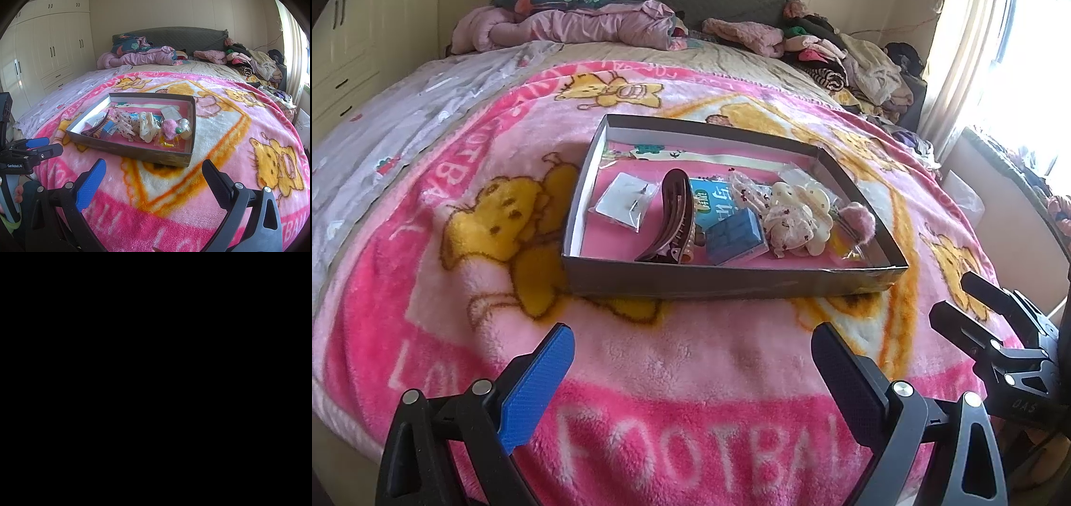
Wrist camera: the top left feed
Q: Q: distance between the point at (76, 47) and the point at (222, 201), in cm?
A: 294.4 cm
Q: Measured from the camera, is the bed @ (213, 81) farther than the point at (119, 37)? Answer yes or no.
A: No
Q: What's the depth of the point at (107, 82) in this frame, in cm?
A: 63.3 cm
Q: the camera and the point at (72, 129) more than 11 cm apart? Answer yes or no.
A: Yes
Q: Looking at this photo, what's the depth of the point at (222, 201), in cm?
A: 6.2 cm
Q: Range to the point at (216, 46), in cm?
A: 139.4 cm
